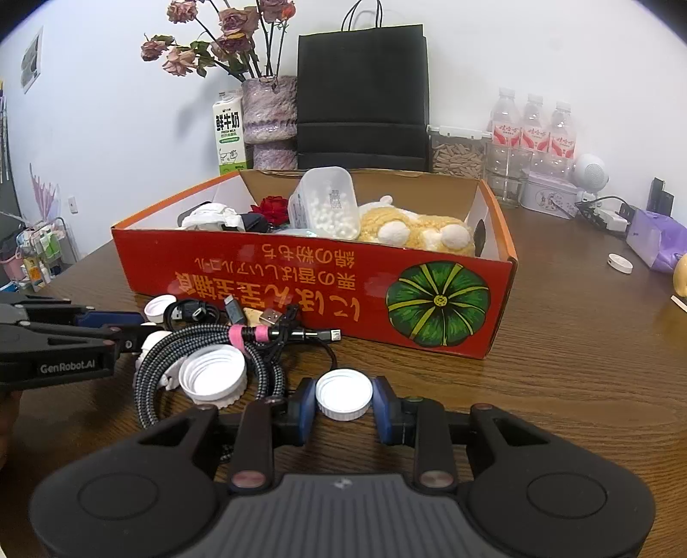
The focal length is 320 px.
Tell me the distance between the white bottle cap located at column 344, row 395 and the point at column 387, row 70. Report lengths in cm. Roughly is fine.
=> about 57 cm
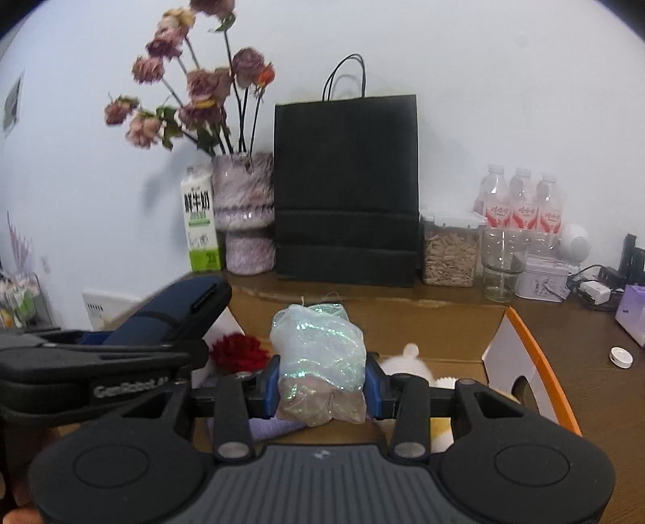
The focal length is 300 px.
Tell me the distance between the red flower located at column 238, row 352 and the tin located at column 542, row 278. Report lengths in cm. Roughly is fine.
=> about 50 cm
